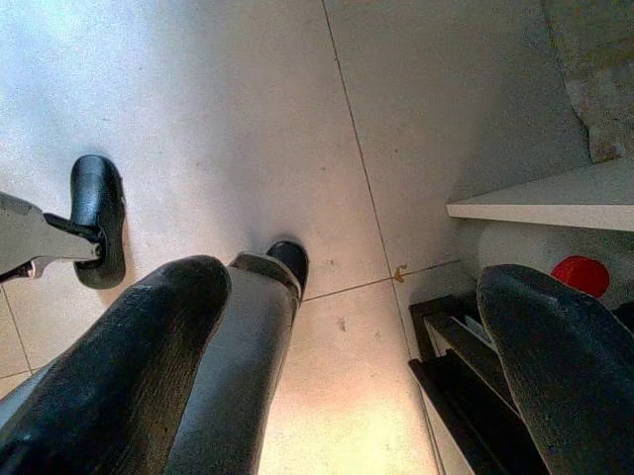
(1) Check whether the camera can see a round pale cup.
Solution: nope
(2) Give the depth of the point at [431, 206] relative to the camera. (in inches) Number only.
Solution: 23
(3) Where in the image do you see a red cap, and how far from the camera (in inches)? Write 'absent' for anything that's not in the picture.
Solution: [581, 275], 14 inches
